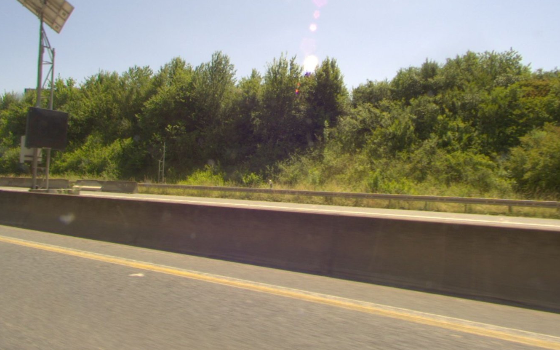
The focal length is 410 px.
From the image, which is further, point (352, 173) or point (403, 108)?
point (403, 108)

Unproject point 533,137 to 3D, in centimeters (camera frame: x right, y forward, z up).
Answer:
(1596, 2619, 229)

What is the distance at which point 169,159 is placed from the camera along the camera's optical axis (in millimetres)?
43064

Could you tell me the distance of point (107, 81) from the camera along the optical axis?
54249 mm

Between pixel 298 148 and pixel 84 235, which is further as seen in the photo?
pixel 298 148

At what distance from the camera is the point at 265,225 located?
21.3ft

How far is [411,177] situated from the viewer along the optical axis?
27986 mm

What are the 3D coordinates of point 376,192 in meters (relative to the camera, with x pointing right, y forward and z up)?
(6.05, 26.26, -1.04)

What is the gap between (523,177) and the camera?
79.9 ft

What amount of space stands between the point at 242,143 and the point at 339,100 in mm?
9880

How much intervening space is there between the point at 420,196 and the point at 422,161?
6.43m

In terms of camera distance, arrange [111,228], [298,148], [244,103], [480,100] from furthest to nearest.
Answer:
[244,103] > [298,148] > [480,100] > [111,228]

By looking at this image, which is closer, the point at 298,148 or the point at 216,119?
the point at 298,148

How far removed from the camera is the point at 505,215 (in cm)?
2039

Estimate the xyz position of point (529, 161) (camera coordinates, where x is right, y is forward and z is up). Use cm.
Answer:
(1452, 2421, 74)

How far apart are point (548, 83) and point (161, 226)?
98.1 ft

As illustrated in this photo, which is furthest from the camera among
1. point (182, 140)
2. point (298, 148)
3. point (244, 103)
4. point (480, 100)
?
point (182, 140)

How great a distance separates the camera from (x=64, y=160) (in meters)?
48.7

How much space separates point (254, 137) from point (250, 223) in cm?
3528

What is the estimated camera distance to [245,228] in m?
6.68

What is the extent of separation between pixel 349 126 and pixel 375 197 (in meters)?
12.2

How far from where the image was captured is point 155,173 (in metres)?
41.1

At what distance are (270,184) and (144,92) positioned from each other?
26.4 meters
